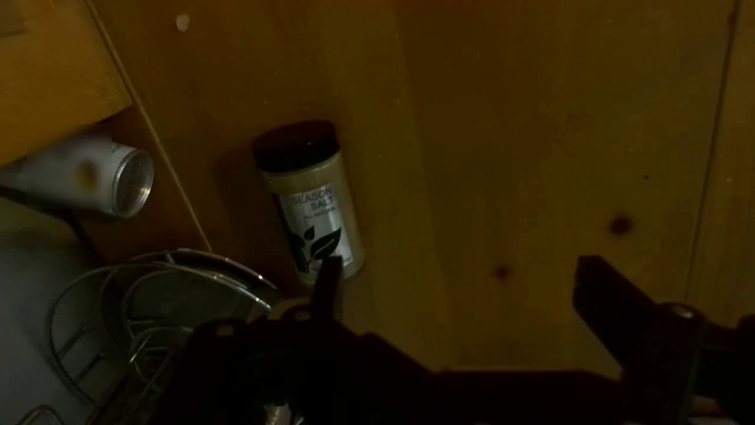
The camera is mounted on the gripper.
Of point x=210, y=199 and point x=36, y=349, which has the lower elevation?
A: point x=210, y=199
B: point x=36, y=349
A
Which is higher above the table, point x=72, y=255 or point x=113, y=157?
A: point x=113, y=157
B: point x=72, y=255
A
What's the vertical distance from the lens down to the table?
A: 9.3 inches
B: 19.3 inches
A
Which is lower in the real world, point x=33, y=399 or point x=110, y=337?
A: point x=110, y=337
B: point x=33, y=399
A
